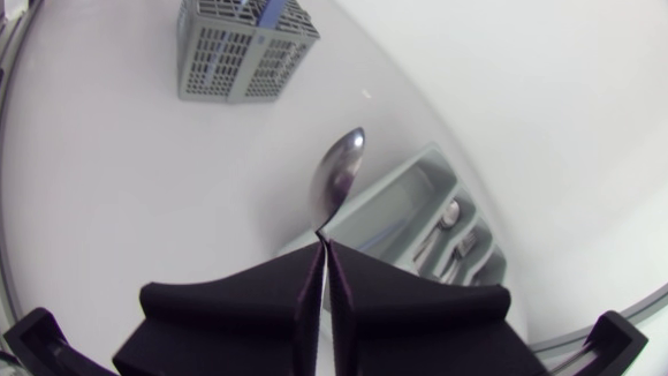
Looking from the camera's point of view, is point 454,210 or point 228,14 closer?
point 228,14

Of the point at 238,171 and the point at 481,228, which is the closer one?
the point at 238,171

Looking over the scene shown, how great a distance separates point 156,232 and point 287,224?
0.136 m

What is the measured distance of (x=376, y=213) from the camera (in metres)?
0.354

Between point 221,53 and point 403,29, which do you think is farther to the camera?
point 403,29

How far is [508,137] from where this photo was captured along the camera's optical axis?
1.883 ft

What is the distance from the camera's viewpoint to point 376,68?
2.001 ft

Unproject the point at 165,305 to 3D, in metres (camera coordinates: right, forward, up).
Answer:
(-0.030, 0.037, -0.021)

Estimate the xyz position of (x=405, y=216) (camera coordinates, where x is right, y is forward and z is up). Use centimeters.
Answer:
(10.9, 38.7, -4.3)

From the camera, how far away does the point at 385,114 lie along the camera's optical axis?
0.510 metres

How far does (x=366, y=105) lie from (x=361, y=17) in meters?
0.465

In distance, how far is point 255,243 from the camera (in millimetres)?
245

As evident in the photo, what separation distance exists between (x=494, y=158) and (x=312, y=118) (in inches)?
20.83

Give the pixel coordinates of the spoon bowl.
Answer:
[340,173]

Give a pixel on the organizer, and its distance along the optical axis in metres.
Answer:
(433, 209), 0.368 metres

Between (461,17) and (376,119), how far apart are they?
42.4 cm

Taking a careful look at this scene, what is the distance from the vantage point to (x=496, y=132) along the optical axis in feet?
1.940

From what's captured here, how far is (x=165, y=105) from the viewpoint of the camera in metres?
0.250

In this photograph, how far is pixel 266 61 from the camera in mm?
266
